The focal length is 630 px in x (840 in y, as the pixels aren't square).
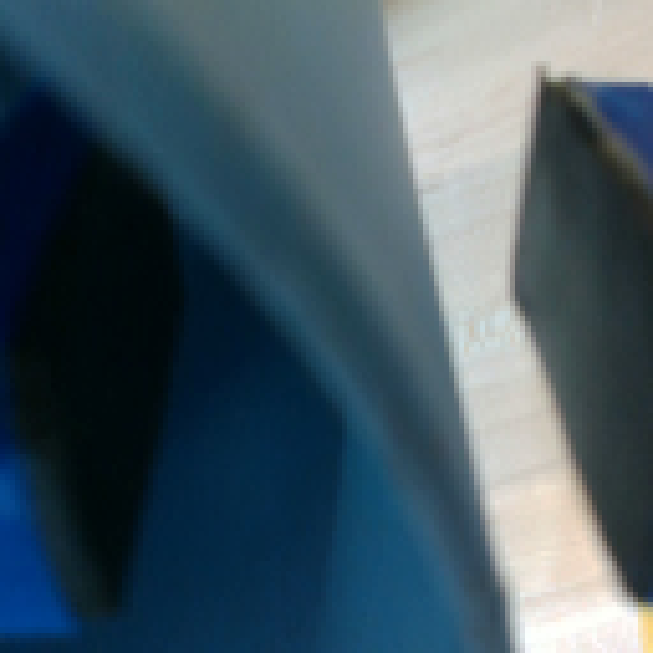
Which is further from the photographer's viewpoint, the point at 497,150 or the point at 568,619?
the point at 568,619

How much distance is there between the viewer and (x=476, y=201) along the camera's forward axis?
5.33 inches

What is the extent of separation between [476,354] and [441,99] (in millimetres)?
47

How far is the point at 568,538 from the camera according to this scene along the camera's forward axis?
182mm

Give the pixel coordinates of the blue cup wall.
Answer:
(283,385)

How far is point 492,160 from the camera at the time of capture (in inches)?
5.27

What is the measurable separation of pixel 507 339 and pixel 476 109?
0.042 m

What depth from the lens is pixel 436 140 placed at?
0.134 meters

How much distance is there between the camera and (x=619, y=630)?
0.203m

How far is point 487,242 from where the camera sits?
13.9 cm

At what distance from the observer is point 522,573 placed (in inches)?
7.44

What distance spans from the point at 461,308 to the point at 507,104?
0.115 ft

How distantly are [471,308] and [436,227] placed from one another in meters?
0.019

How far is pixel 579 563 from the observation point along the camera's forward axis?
0.615 ft

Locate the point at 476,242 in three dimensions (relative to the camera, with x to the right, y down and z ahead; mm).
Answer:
(33, -14, 139)

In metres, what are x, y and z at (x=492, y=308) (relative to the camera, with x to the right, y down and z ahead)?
(0.038, -0.003, 0.147)
